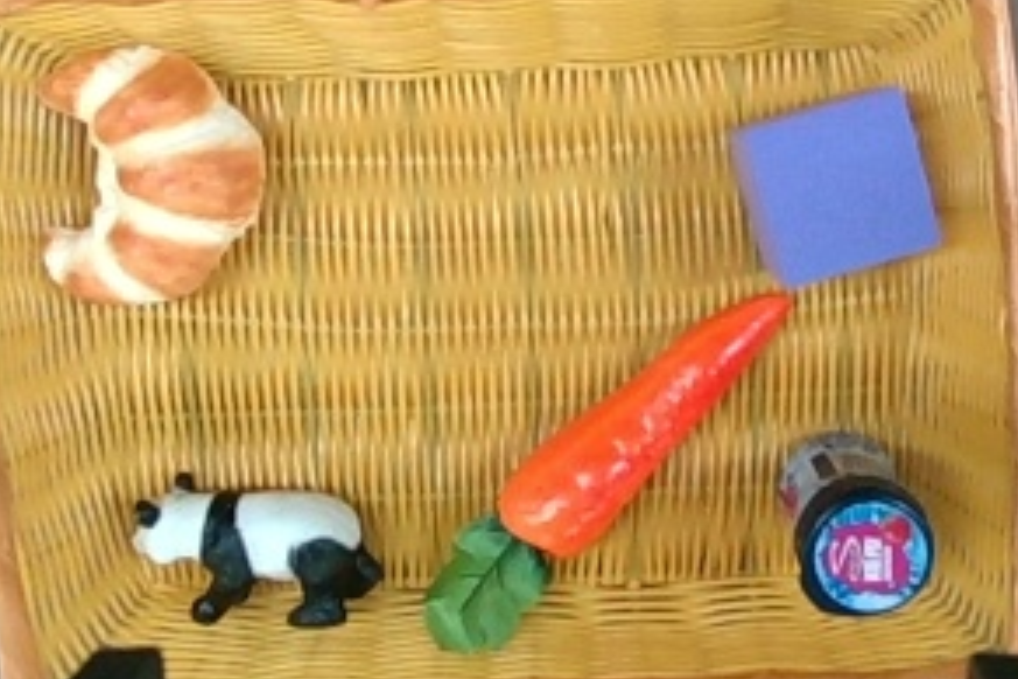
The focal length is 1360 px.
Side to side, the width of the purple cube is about 65mm.
